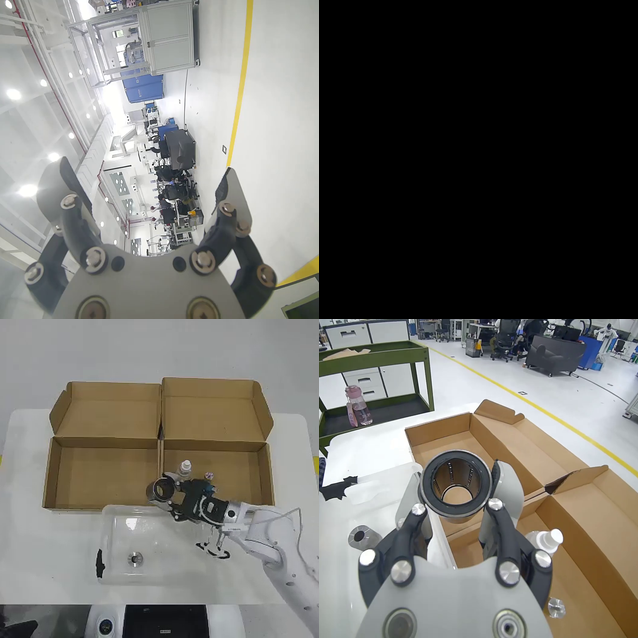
Measured from the camera, the closer of the spot at (483, 390) and the green trolley located at (378, 362) is the green trolley located at (378, 362).
The depth of the small white bottle located at (547, 539) is seventeen centimetres.
From the look of it, the short metal sleeve located at (361, 534) is twenty-three centimetres from the camera.
The distance from the green trolley located at (378, 362) to the spot at (575, 433) is one hundred ninety centimetres.
